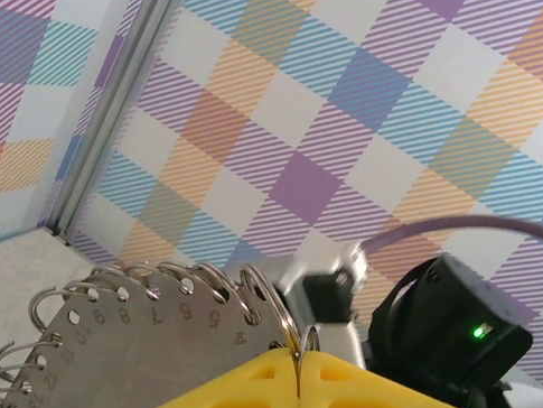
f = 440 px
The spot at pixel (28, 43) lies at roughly 53.6 cm from the camera.
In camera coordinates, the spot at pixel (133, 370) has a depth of 12.6 cm.
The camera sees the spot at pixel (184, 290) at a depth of 11.8 cm.
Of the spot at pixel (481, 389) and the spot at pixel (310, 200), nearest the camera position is the spot at pixel (481, 389).
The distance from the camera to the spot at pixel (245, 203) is 72.5 cm.
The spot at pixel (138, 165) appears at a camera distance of 76.6 cm.
